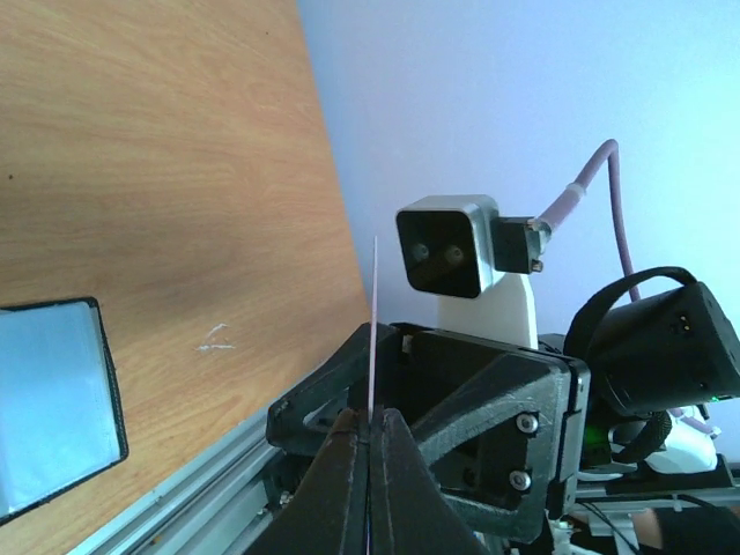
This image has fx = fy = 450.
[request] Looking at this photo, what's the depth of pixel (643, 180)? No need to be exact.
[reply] Estimated at 61 cm.
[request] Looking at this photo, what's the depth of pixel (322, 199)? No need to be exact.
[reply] Estimated at 65 cm.
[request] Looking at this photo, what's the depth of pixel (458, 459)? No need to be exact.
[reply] Estimated at 19 cm.
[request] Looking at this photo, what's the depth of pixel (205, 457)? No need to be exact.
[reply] Estimated at 35 cm.
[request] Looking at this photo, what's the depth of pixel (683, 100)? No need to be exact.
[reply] Estimated at 58 cm.
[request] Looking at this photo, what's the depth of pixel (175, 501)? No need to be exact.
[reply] Estimated at 32 cm.
